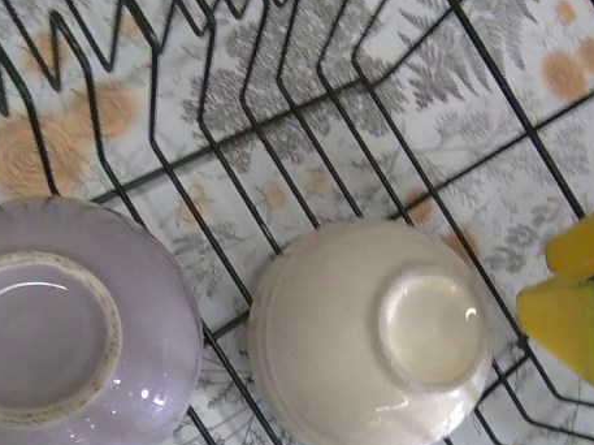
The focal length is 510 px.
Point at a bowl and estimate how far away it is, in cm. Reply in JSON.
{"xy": [371, 335], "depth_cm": 18.9}
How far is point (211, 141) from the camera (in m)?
0.271
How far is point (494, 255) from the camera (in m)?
0.323
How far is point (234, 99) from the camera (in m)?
0.282
